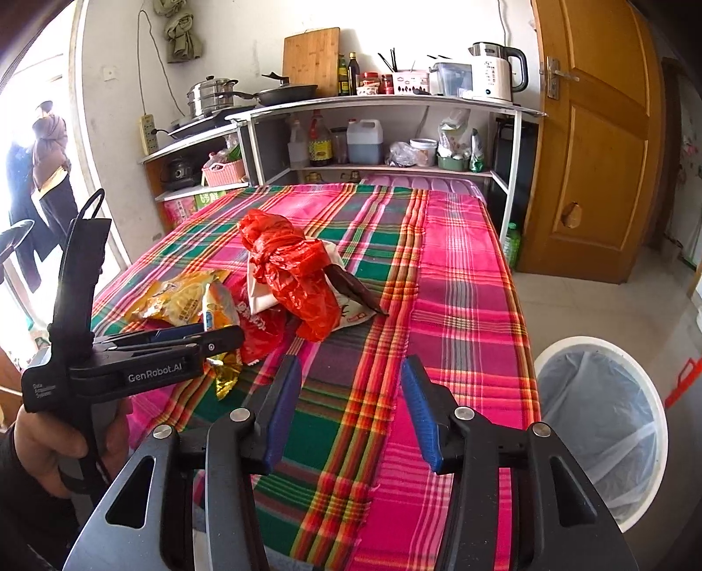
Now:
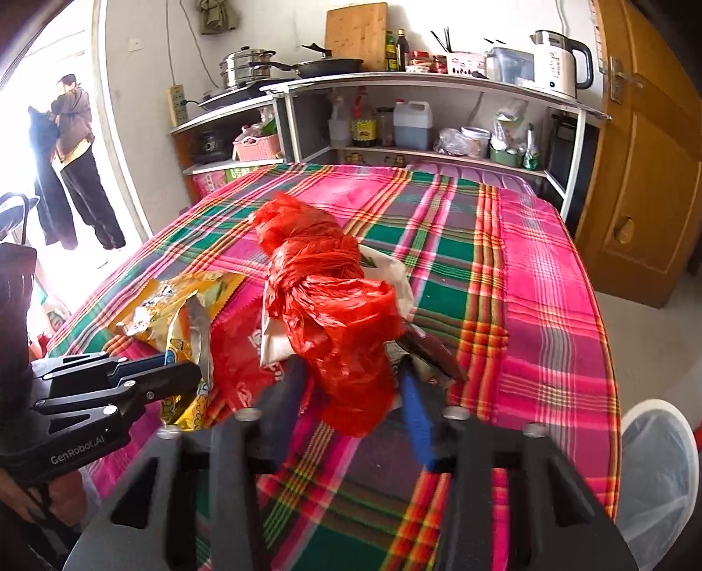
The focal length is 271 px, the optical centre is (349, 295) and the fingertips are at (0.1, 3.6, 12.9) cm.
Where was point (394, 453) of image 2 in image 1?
[339, 359]
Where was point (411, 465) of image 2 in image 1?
[350, 365]
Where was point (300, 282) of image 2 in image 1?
[273, 252]
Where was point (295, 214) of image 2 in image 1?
[265, 219]
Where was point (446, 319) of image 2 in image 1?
[373, 282]
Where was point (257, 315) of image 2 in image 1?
[244, 290]
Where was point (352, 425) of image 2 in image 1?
[313, 331]
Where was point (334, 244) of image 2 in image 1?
[290, 231]
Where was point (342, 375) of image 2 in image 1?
[303, 296]
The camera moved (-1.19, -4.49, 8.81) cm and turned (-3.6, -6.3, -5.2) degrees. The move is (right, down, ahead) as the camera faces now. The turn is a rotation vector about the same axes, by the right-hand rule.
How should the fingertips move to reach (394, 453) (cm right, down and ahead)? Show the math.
In image 1: (339, 359)
Lens distortion: too large to triangulate
Depth ≈ 12.1 cm
Right of the camera ≈ 2.3 cm
Down from the camera ≈ 8.1 cm
Offset = (right, down, depth) - fingertips = (2.3, 8.1, 12.1) - (0.1, 3.6, 12.9) = (2.2, 4.5, -0.8) cm
Would the fingertips close on that exact spot? no
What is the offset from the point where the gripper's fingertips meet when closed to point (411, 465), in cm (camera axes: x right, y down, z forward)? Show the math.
In image 1: (350, 365)
Lens distortion: too large to triangulate
Depth ≈ 11.5 cm
Right of the camera ≈ 3.2 cm
Down from the camera ≈ 8.6 cm
Offset = (right, down, depth) - fingertips = (3.2, 8.6, 11.5) - (0.1, 3.6, 12.9) = (3.1, 5.0, -1.4) cm
Would the fingertips close on that exact spot? no
